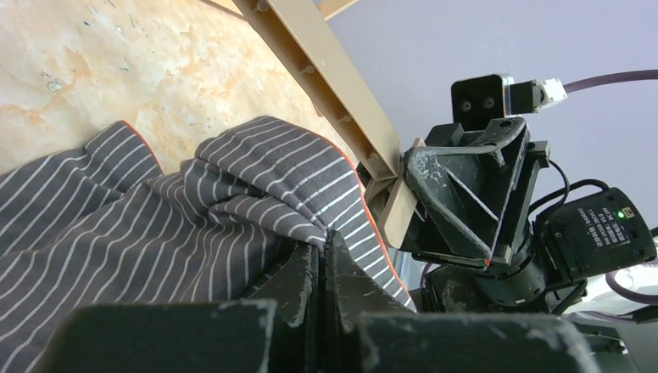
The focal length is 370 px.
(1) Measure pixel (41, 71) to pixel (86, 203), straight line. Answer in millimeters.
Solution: around 83 millimeters
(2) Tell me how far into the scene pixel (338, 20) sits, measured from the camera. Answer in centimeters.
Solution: around 63.9 centimeters
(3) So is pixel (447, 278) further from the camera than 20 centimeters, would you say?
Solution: yes
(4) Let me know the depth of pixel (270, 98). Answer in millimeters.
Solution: around 438 millimeters
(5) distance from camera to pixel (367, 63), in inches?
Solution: around 25.6 inches
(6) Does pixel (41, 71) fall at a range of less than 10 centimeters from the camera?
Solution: no
